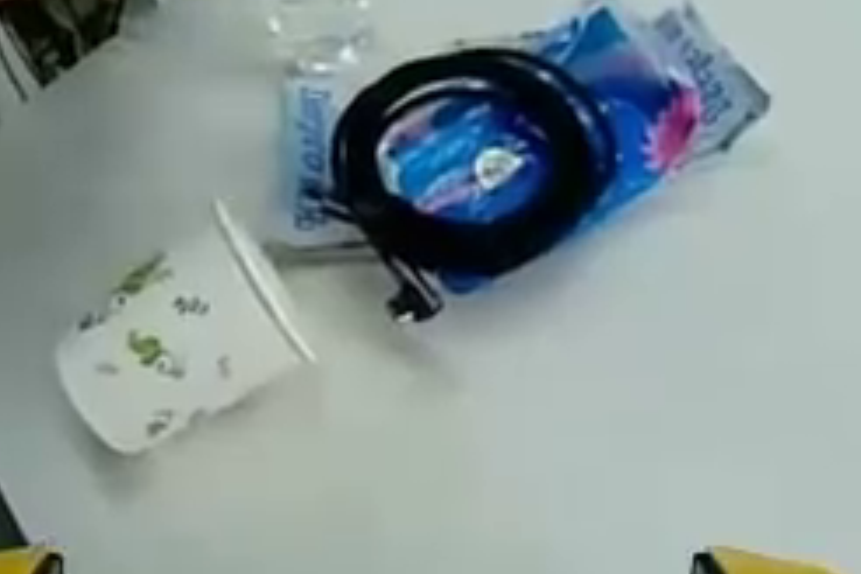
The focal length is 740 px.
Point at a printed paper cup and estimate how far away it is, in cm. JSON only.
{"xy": [180, 334], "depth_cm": 23.6}
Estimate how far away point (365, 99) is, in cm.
29.8
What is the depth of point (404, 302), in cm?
24.1
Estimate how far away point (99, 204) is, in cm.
40.8
